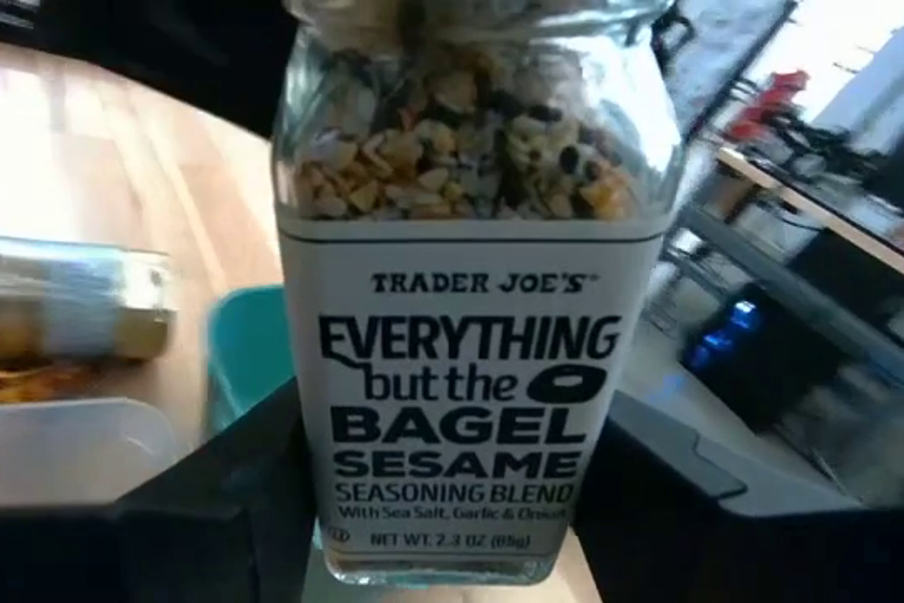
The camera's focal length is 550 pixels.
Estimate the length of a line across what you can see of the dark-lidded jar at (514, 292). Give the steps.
Actual size ≈ 3.9 cm
Endpoints: (287, 292), (643, 292)
Size in pixels = 643 − 287 = 356 px
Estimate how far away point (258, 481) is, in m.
0.063
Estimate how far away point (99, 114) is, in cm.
49.5
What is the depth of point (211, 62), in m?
0.102
